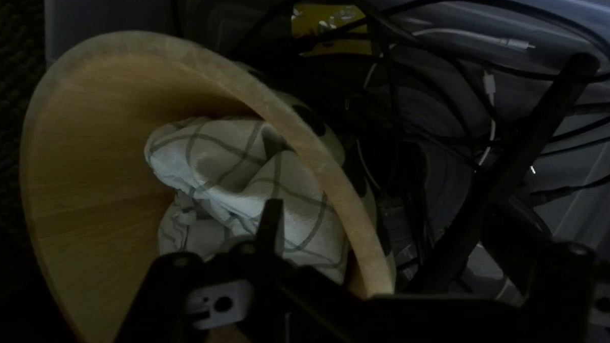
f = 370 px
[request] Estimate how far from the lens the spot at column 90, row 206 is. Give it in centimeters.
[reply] 32.6
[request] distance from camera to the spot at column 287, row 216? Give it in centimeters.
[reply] 24.2
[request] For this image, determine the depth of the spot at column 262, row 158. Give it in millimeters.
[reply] 261
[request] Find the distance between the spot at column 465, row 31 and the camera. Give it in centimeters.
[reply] 34.6
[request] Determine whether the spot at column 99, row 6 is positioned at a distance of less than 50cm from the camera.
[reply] yes
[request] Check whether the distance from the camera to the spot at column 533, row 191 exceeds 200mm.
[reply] yes
